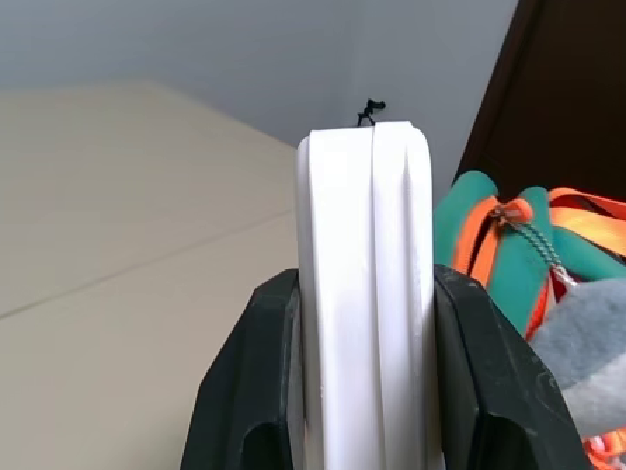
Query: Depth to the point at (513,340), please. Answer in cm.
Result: approx. 9.2 cm
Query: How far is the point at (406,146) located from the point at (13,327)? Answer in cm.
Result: approx. 46.2 cm
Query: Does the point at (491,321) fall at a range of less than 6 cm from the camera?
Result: no
